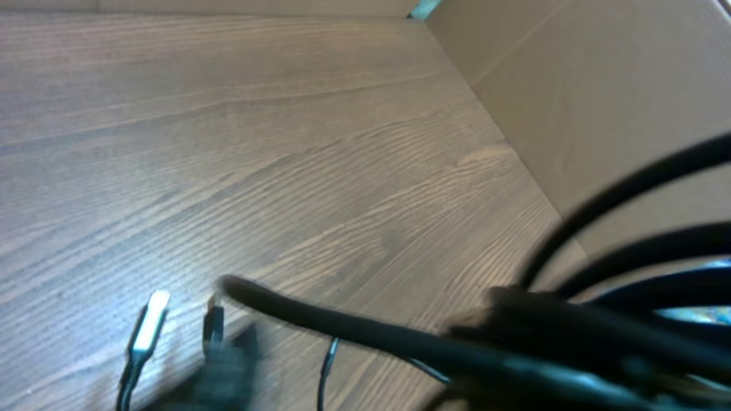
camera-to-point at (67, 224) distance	345 mm
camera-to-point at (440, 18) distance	946 mm
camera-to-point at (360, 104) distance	665 mm
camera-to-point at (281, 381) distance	388 mm
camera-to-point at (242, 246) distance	430 mm
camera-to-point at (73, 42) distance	425 mm
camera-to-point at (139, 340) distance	337 mm
